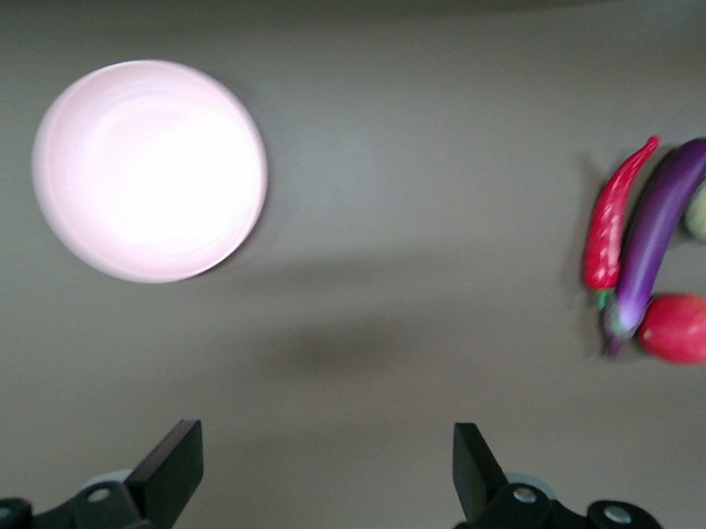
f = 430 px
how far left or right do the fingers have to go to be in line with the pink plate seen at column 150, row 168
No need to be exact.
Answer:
Left 19 centimetres
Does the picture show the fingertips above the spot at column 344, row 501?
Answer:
Yes
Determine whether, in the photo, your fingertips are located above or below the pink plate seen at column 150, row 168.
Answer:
Below
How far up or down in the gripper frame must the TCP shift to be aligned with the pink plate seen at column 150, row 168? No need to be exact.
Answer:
Up 14 centimetres
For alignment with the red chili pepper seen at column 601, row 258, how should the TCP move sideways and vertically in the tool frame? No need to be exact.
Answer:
Right 27 centimetres and up 5 centimetres
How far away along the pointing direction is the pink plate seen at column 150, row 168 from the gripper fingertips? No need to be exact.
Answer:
25 centimetres
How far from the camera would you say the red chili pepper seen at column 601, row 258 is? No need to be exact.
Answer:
45 centimetres
